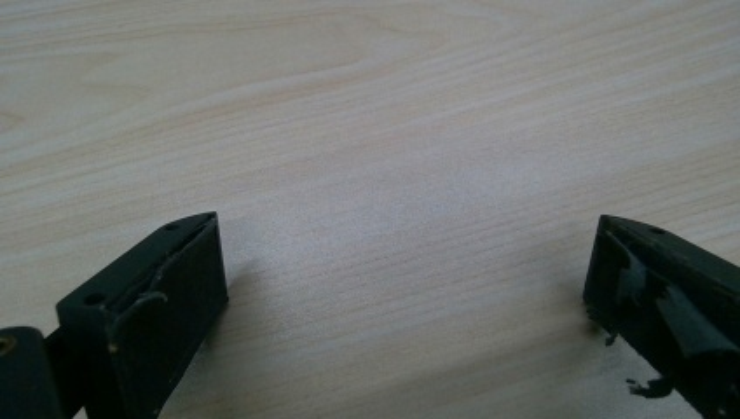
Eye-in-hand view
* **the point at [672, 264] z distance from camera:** 2.6 inches
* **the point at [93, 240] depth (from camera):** 4.3 inches
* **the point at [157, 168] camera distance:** 4.6 inches
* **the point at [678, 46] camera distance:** 5.4 inches
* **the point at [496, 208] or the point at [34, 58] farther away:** the point at [34, 58]
